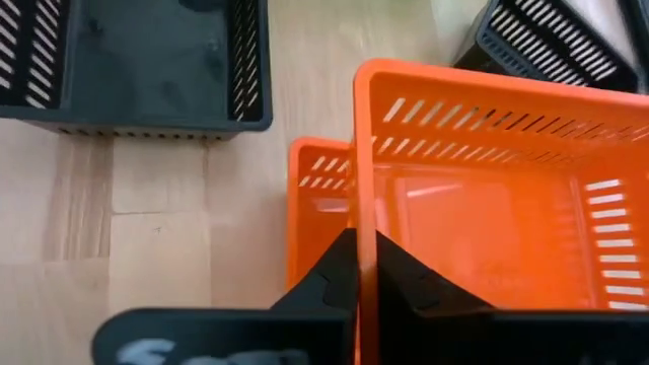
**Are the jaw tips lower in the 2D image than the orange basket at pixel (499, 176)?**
Yes

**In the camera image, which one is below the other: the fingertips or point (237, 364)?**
Point (237, 364)

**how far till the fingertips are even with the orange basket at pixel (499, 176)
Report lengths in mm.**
About 68 millimeters

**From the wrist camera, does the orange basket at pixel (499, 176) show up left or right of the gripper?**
Right

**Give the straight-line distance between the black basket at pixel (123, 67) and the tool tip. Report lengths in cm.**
About 15.9 centimeters

